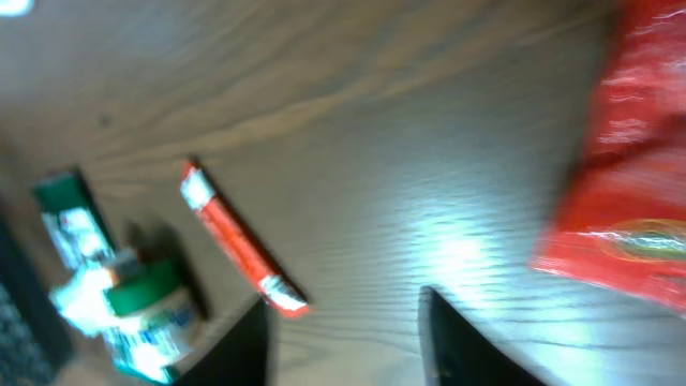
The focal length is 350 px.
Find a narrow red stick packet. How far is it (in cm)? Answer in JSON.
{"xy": [258, 268], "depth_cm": 28.3}
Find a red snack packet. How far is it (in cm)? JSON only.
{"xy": [613, 246], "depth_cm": 14.8}
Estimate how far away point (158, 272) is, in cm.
32.6
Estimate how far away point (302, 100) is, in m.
0.222
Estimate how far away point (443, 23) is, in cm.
17.0
